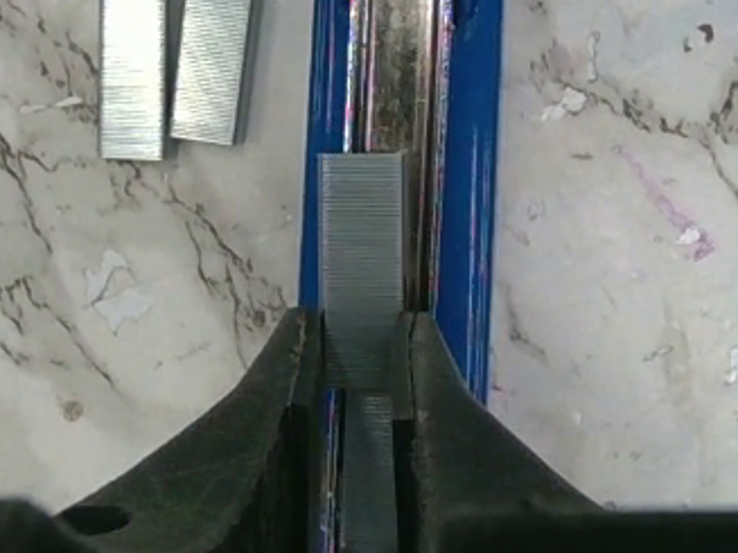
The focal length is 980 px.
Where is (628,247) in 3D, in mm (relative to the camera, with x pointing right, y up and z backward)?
(48, 6, -180)

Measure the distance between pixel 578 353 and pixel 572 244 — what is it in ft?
0.068

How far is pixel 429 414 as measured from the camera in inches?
3.97

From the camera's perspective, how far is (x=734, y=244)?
0.178 m

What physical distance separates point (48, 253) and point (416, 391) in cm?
10.8

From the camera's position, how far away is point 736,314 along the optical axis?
0.594 ft

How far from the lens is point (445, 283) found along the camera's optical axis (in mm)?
172

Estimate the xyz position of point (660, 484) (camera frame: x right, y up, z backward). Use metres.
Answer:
(0.056, -0.040, -0.189)

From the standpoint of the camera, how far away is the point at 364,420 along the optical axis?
0.151 metres

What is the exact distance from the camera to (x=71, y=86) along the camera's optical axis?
0.183 metres

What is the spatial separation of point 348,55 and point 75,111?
2.33 inches

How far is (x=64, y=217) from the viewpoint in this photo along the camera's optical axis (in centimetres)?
18.9

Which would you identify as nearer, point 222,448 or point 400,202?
point 222,448

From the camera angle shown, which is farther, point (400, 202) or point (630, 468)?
point (630, 468)

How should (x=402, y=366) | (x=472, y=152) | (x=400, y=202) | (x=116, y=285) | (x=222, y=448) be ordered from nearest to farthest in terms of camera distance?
(x=222, y=448) → (x=402, y=366) → (x=400, y=202) → (x=472, y=152) → (x=116, y=285)

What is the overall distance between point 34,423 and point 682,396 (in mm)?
126

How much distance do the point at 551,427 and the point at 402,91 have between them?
0.075m

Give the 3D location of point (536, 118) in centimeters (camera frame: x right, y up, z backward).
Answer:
(3.1, 2.9, -17.7)

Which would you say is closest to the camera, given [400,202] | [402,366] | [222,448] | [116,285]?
[222,448]

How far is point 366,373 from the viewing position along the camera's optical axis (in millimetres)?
148

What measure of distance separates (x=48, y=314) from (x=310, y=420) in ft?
0.349

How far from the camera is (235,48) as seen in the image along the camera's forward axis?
17.4cm

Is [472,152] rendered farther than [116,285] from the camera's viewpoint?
No
